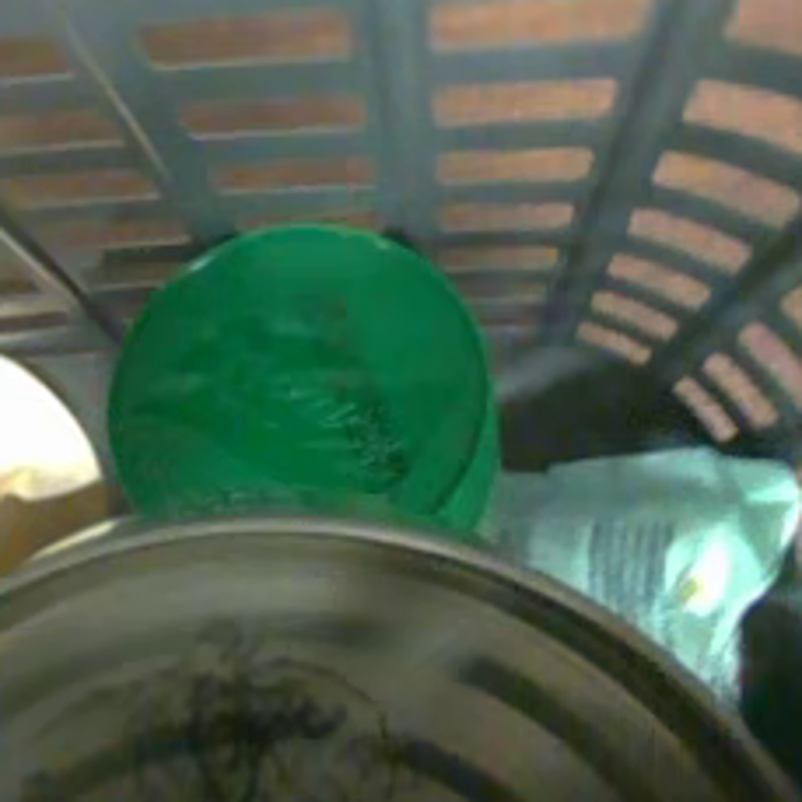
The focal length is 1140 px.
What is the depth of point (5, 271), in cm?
22.6
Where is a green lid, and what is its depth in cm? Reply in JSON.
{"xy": [302, 383], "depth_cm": 19.1}
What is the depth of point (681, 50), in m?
0.14
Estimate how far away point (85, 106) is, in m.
0.16
